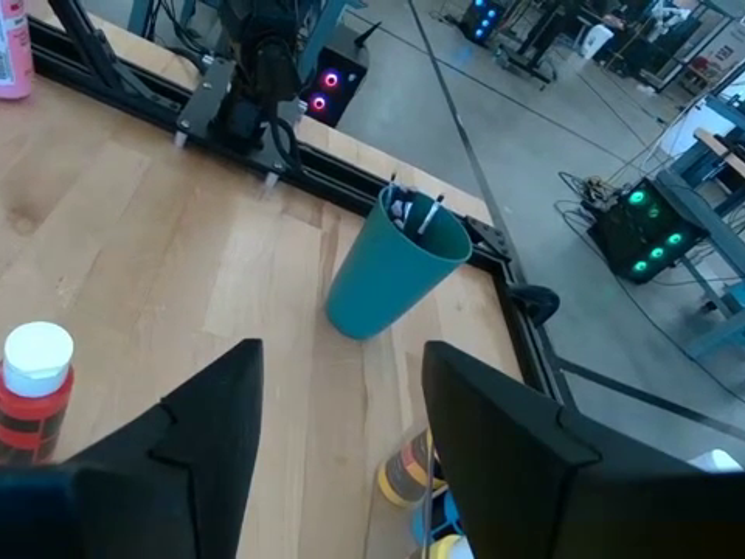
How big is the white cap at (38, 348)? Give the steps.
Physical span ≈ 3.2 cm
Endpoints: (38, 322), (38, 396)
Span in pixels = 396 − 322 = 74 px
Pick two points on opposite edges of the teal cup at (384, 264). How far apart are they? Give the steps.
Physical span ≈ 7.1 cm
Endpoints: (352, 247), (430, 289)
Span in pixels = √((430 − 352)² + (289 − 247)²) = 89 px
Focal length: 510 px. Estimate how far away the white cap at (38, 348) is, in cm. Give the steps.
Depth = focal length × physical span ÷ span in pixels = 510 × 3.2 ÷ 74 = 22.1 cm
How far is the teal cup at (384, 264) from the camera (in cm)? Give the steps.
Depth = focal length × physical span ÷ span in pixels = 510 × 7.1 ÷ 89 = 40.7 cm
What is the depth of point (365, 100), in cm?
336.2
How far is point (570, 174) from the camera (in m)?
4.163
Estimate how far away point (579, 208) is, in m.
3.692
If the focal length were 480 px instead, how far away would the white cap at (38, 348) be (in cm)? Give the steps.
Depth = focal length × physical span ÷ span in pixels = 480 × 3.2 ÷ 74 = 20.8 cm
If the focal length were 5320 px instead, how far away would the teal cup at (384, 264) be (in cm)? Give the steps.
Depth = focal length × physical span ÷ span in pixels = 5320 × 7.1 ÷ 89 = 424.4 cm
